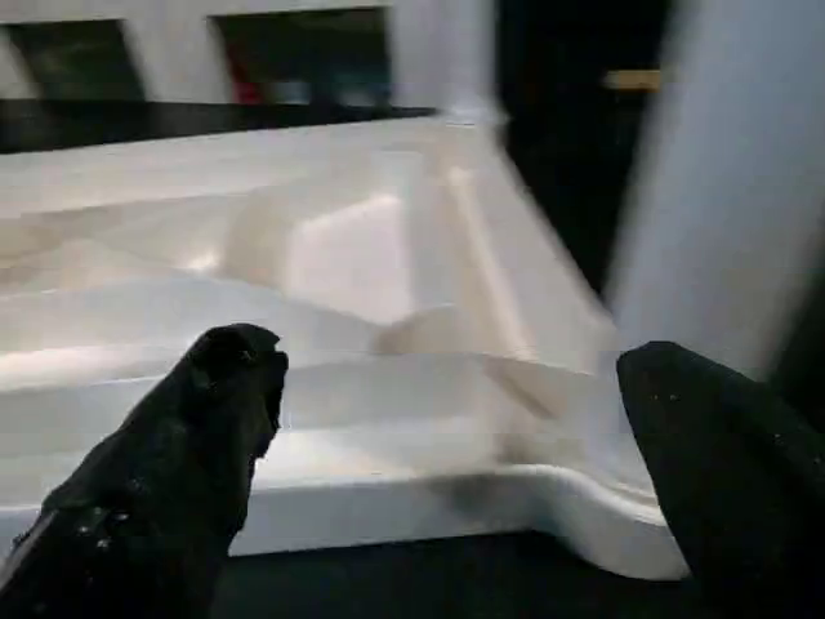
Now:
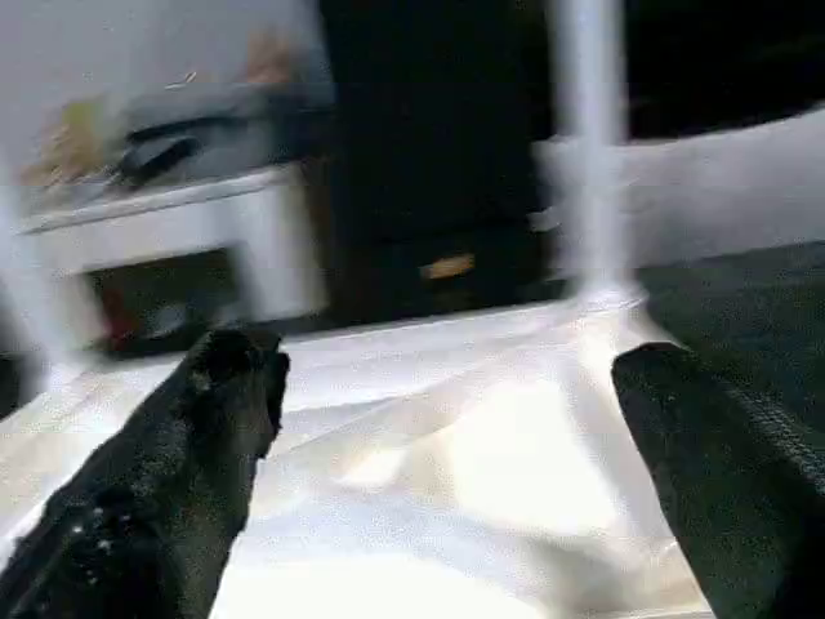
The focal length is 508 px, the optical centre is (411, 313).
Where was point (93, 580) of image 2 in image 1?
on the gripper
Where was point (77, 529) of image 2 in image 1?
on the gripper
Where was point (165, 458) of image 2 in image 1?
on the gripper
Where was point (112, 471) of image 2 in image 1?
on the gripper
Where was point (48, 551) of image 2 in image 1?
on the gripper
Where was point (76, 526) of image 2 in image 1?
on the gripper
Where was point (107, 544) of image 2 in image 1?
on the gripper
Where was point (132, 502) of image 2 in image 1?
on the gripper
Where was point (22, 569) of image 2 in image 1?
on the gripper
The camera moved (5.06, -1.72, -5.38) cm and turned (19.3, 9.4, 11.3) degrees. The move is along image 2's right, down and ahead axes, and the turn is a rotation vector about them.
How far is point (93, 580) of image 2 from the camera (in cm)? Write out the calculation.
In image 1: it moves with the camera, so can't triangulate
Depth by eye ≈ 5.4 cm
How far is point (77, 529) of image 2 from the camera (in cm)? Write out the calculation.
In image 1: it moves with the camera, so can't triangulate
Depth by eye ≈ 5.5 cm
